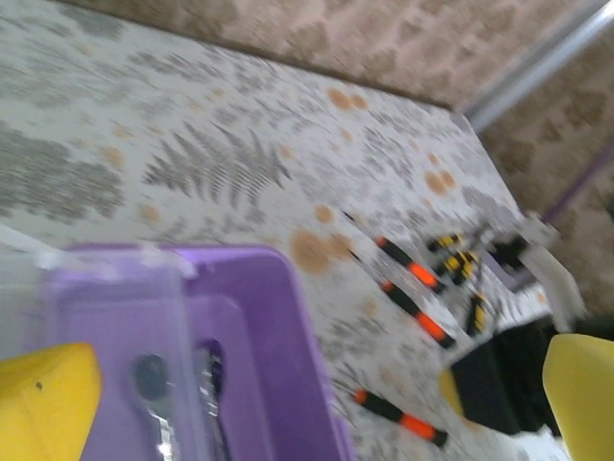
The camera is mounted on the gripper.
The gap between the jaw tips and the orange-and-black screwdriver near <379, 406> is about 311 mm.
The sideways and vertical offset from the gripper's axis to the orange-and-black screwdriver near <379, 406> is 53 mm to the right and 244 mm down.
